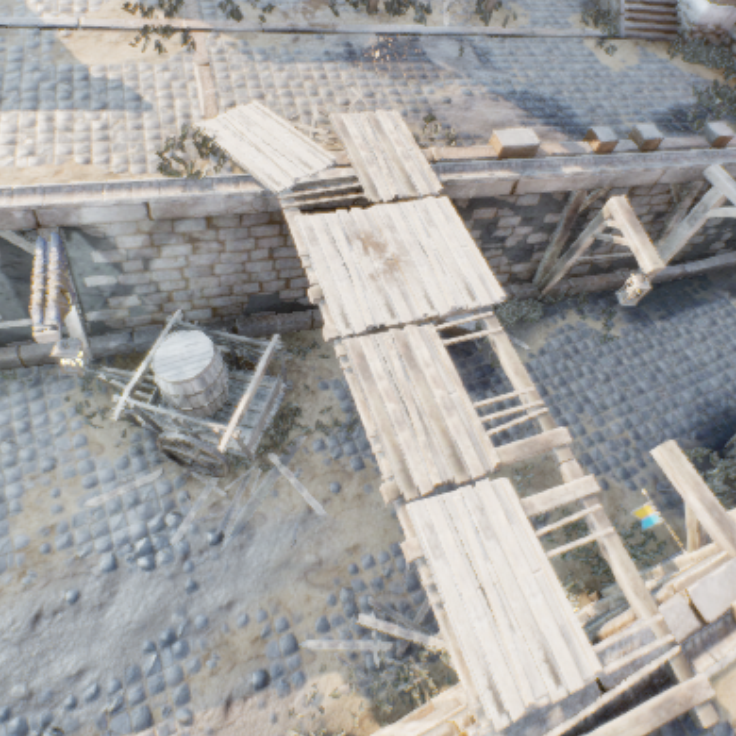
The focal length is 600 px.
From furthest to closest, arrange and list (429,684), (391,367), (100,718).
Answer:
(429,684) > (100,718) > (391,367)

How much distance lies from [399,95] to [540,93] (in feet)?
9.92

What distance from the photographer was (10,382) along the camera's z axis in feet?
33.2

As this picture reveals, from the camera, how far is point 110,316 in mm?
10092

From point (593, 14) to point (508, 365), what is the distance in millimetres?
10741

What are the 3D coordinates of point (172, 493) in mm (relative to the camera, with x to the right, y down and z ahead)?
(-3051, 1888, 9767)

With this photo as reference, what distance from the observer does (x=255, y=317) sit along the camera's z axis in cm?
1112

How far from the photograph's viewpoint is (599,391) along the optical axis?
12.2 metres

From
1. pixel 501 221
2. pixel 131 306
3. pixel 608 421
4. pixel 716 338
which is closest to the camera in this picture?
pixel 131 306

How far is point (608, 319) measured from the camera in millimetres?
13168

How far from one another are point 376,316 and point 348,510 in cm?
380

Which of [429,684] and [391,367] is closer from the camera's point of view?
[391,367]

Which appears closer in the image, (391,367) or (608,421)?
(391,367)

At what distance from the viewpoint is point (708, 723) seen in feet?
20.6

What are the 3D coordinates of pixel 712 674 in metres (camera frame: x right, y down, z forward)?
(3.48, 3.04, 6.58)

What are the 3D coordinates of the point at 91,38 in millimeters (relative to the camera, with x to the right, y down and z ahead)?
(-4811, -5731, 9812)

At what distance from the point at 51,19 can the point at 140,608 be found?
9.67 meters

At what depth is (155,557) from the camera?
9.30m

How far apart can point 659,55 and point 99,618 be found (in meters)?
15.4

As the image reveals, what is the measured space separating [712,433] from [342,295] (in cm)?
865

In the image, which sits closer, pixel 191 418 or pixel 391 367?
pixel 391 367

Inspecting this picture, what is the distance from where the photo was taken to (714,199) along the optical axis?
1108cm

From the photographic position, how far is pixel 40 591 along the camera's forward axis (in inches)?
348
